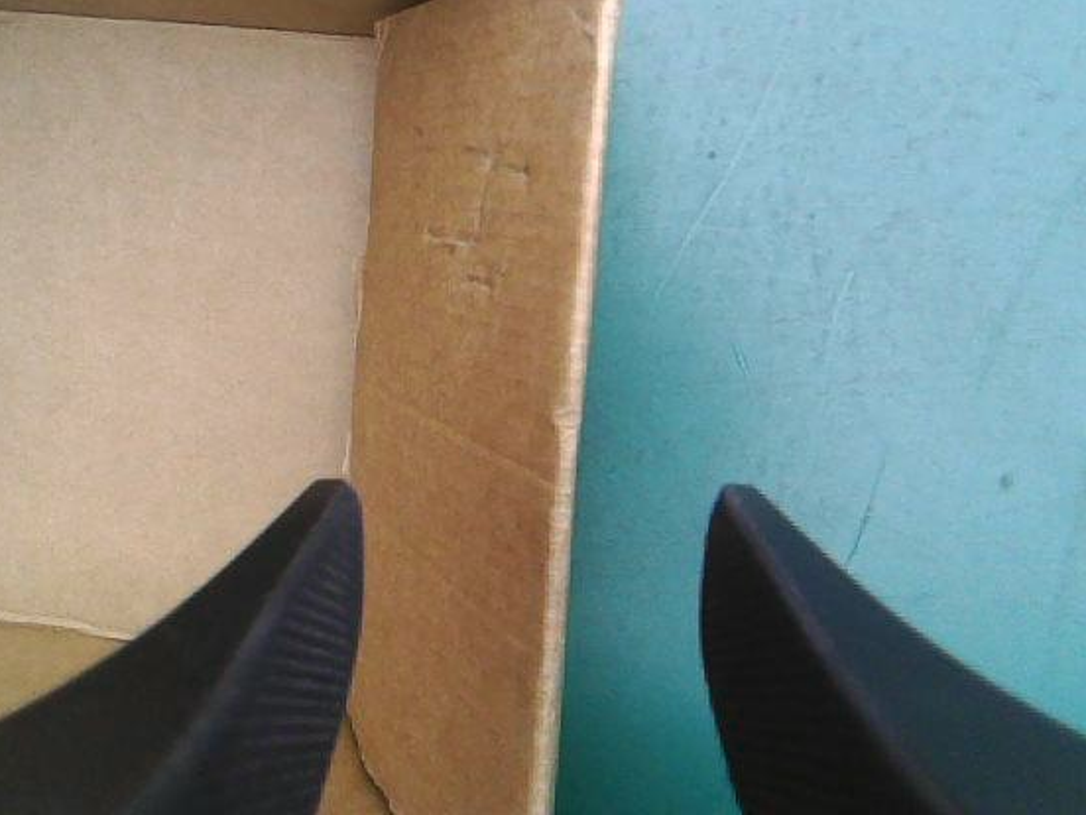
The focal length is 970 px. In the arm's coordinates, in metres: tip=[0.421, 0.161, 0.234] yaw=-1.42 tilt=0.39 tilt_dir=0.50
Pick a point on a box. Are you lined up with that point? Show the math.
Box: at (250, 146)
Going straight down, the gripper lands at: (562, 487)
Error right in the image ~ -0.094 m
Error up in the image ~ 0.072 m
Image right, in the arm's axes = (cos(yaw), sin(yaw)) = (cos(-1.42), sin(-1.42)) = (0.150, -0.989)
Image up, in the arm's axes = (-sin(yaw), cos(yaw)) = (0.989, 0.150)
Move = error right * image right + error up * image up = -0.094 * (0.150, -0.989) + 0.072 * (0.989, 0.150) = (0.057, 0.104) m
New position = tip + move = (0.421, 0.161) + (0.057, 0.104) = (0.478, 0.265) m
Distance to move = sqrt(0.057**2 + 0.104**2) = 0.119 m
Lined up (within 0.02 m)? 0.119 >= 0.02, so no
